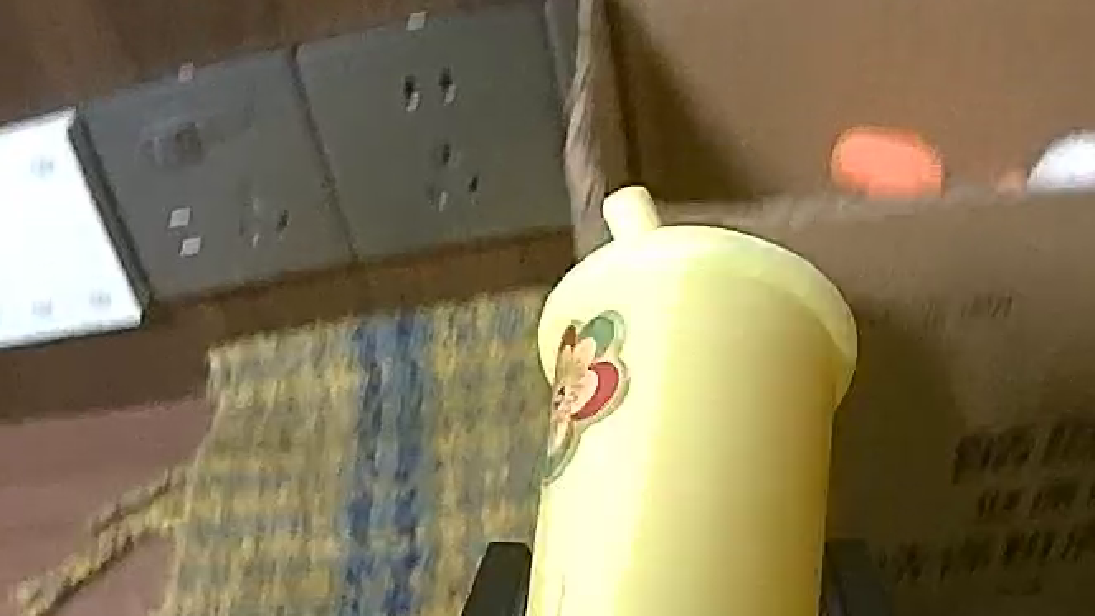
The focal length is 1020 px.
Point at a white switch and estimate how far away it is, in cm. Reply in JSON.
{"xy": [9, 218], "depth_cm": 32.2}
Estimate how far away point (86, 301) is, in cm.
34.9
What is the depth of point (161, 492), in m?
0.350
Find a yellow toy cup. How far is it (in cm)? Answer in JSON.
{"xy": [697, 352], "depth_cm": 11.2}
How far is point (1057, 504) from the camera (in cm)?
21.0
